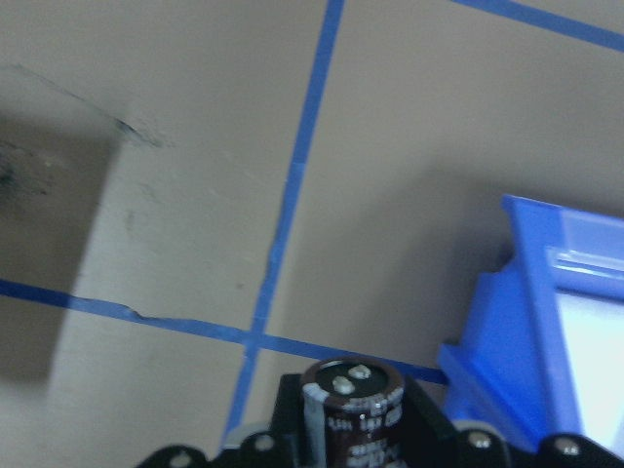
Taking depth into account, what's the distance between the spot at pixel 48,311 and the spot at pixel 287,429? I need it in metres. Digits only.
0.243

Depth estimate for the spot at pixel 48,311, please. I need it in metres. Digits only.
0.290

what is distance of the spot at pixel 163,362 to the camera
I need it in metres. Digits only.
0.304

depth of the spot at pixel 134,436
I need it in metres. Digits only.
0.310

I'd like the distance from the camera to the spot at pixel 206,317. I need it in metres. Digits only.
0.301

